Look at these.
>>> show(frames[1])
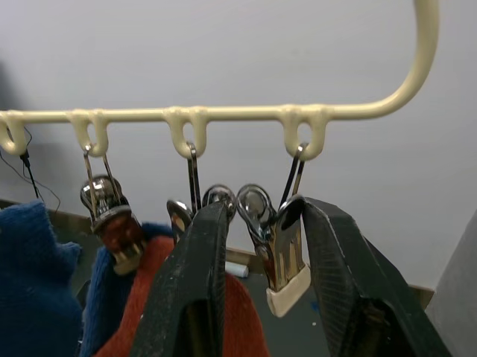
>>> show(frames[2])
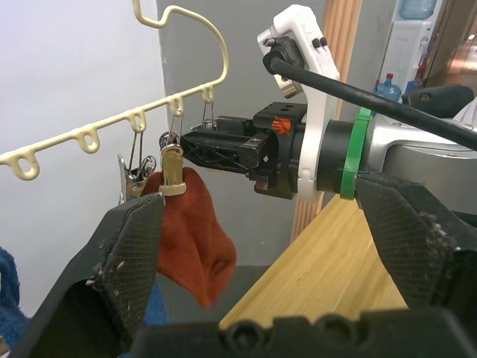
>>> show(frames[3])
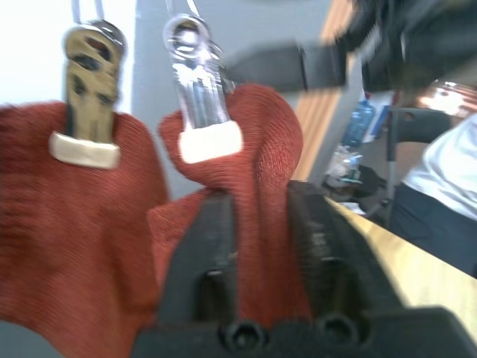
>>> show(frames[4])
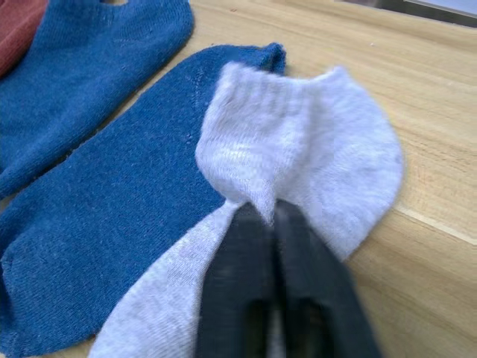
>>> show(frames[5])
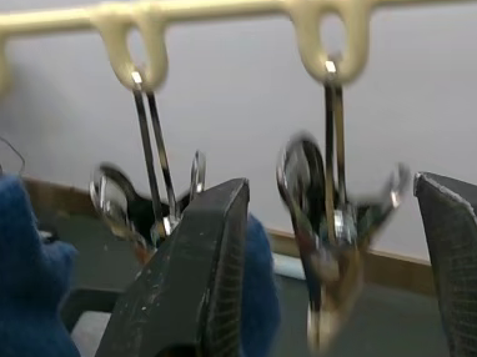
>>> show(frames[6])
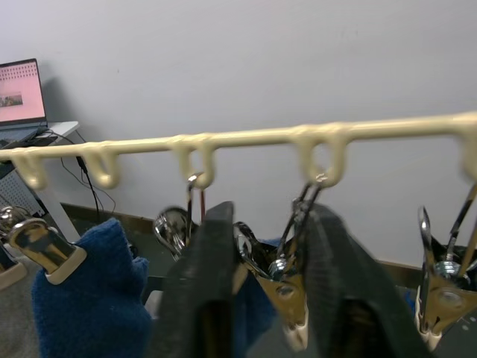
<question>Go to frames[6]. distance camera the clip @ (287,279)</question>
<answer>Approximately 9.1 cm.</answer>
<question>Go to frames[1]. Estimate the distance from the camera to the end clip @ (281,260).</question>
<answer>Approximately 11.2 cm.</answer>
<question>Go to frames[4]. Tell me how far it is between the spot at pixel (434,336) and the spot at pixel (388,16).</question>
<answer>Approximately 14.3 cm.</answer>
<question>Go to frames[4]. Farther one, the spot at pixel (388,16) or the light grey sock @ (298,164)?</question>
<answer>The spot at pixel (388,16).</answer>
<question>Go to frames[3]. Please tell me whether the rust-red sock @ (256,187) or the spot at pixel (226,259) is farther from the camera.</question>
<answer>The rust-red sock @ (256,187).</answer>
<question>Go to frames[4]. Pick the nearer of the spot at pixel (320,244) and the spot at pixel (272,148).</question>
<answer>The spot at pixel (320,244).</answer>
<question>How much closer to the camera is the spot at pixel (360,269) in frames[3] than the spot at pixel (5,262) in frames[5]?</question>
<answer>13.9 cm.</answer>
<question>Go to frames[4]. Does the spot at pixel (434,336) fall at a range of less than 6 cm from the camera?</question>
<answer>No.</answer>
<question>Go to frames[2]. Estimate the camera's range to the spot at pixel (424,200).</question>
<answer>Approximately 7.4 cm.</answer>
